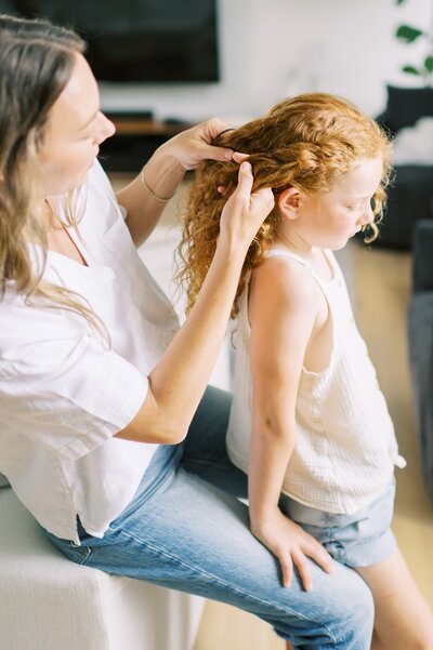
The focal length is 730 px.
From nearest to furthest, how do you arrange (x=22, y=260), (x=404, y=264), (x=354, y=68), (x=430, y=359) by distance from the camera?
(x=22, y=260) < (x=430, y=359) < (x=404, y=264) < (x=354, y=68)

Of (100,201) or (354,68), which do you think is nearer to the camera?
(100,201)

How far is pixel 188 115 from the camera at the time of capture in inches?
194

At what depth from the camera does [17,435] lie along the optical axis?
92 centimetres

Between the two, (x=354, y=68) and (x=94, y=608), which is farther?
(x=354, y=68)

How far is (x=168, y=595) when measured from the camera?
1.26 meters

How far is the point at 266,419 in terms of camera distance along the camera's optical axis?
100 cm

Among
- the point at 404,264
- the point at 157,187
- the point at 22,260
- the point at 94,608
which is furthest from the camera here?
the point at 404,264

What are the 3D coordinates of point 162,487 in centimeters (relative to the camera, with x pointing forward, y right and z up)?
(106, -8, -24)

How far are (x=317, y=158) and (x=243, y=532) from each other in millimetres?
534

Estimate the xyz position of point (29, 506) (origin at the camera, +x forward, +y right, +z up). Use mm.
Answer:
(990, -253, -247)

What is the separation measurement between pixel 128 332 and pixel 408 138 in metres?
3.01

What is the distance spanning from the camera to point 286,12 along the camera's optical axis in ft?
14.8

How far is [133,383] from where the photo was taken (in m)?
0.85

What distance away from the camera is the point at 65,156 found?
2.65ft

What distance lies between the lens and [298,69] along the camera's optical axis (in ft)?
15.1

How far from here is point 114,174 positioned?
15.9ft

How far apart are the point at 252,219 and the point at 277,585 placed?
1.66 feet

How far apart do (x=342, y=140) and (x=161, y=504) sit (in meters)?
0.56

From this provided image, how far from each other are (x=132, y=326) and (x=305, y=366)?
251 millimetres

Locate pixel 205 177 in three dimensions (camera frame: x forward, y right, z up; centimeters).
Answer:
(107, -2, 22)

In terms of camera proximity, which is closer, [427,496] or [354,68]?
[427,496]

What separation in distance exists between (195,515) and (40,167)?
0.53 meters
